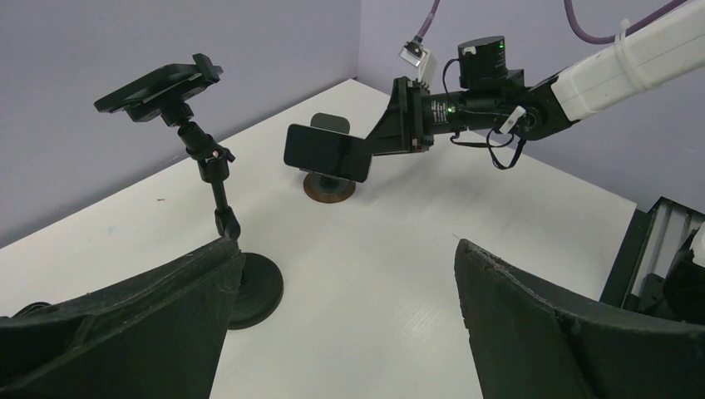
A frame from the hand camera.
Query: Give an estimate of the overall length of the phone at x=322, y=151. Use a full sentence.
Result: Taking its longest dimension, the phone at x=322, y=151 measures about 14.2 centimetres.
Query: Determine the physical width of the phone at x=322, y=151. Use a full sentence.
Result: The breadth of the phone at x=322, y=151 is about 6.9 centimetres.
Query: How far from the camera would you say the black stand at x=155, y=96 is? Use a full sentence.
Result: The distance from the camera to the black stand at x=155, y=96 is 29.7 centimetres.
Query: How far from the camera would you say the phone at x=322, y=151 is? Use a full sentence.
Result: In camera coordinates, the phone at x=322, y=151 has a depth of 57.8 centimetres.
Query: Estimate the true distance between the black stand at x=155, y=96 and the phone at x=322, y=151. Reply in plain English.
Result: Straight-line distance, the black stand at x=155, y=96 to the phone at x=322, y=151: 30.2 centimetres.
